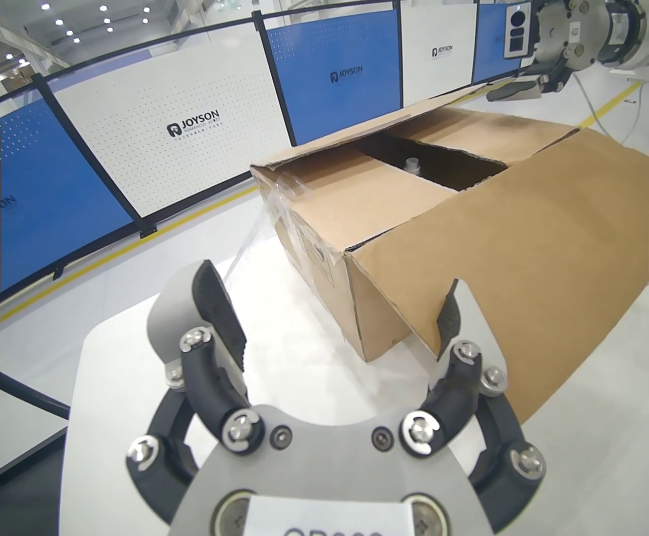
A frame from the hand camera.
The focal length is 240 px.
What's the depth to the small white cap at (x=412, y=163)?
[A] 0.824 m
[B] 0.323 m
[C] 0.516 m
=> [B]
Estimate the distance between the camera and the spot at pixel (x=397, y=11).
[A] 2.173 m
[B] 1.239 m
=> [A]
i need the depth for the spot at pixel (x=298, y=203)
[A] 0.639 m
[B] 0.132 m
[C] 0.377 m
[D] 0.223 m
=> [D]
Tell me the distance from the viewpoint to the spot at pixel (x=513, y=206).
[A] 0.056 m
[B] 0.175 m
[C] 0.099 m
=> [B]
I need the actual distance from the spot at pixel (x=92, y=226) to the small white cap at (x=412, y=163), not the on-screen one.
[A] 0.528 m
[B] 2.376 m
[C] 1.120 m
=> [B]
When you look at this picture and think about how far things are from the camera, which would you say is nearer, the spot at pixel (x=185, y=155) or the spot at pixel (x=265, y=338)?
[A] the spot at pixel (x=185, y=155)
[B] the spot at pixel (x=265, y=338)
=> [B]
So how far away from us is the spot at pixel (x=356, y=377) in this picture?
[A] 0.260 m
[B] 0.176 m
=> [A]
